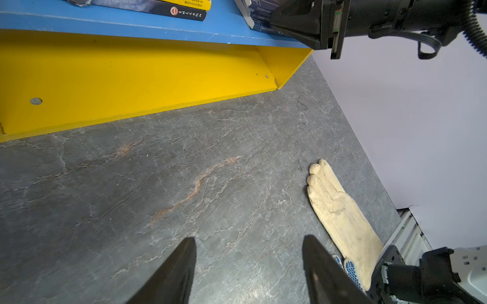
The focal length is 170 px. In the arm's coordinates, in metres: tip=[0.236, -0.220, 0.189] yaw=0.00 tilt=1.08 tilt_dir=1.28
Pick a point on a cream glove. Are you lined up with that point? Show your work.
Cream glove: at (340, 210)
Going straight down, the gripper lands at: (180, 255)
Gap right in the picture ≈ 0.340 m
Gap up in the picture ≈ 0.086 m
Picture right, in the arm's axes = (cos(yaw), sin(yaw)) = (cos(0.00), sin(0.00)) = (1.000, 0.000)
Picture up, in the arm's axes = (-sin(yaw), cos(yaw)) = (0.000, 1.000)
Move = gap right * picture right + gap up * picture up = 0.340 * (1.000, 0.000) + 0.086 * (0.000, 1.000) = (0.340, 0.086) m
New position = tip + move = (0.236, -0.220) + (0.340, 0.086) = (0.576, -0.134) m
Distance to move = sqrt(0.340^2 + 0.086^2) = 0.351 m
Lined up (within 0.02 m)? 0.351 >= 0.02, so no
